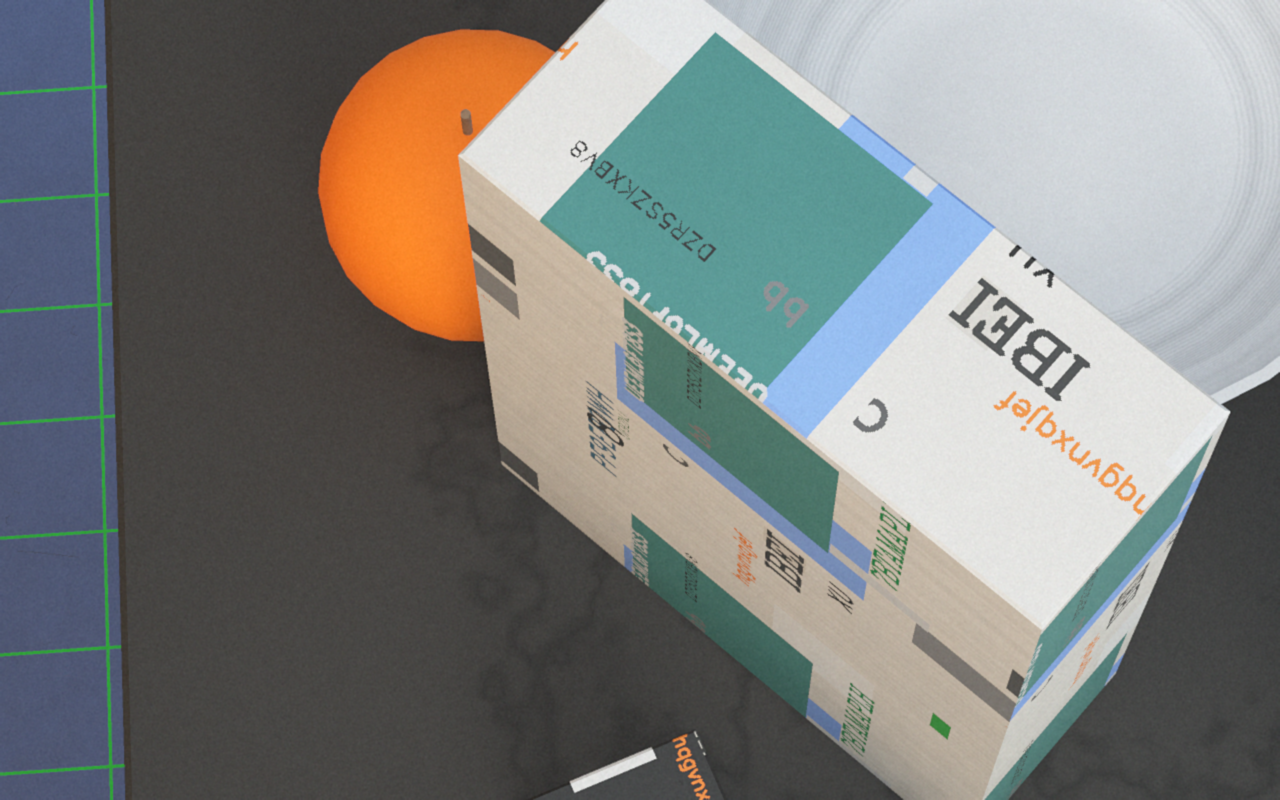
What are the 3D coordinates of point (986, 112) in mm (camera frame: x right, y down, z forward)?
(89, -73, 977)

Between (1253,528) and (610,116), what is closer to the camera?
(610,116)

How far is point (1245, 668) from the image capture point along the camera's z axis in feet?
3.066

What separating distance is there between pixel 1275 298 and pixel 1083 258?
0.165ft

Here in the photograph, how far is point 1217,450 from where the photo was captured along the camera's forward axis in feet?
3.124

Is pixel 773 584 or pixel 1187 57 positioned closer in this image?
pixel 773 584

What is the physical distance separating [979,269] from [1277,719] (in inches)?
8.91

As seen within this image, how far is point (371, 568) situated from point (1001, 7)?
8.59 inches

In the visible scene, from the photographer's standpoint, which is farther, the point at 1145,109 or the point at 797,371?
the point at 1145,109

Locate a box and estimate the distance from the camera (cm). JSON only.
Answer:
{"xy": [821, 398], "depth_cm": 74.1}

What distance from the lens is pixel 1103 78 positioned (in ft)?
3.215

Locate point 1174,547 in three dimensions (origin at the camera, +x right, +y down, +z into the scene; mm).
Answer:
(132, 36, 944)

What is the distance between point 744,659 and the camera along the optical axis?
0.929 meters

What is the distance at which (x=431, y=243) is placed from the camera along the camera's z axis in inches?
35.66

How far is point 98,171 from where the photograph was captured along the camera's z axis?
6.372ft

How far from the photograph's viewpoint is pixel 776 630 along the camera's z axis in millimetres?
881

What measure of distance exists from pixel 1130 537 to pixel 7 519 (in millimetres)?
1209

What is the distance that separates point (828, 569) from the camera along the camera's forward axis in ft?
2.641
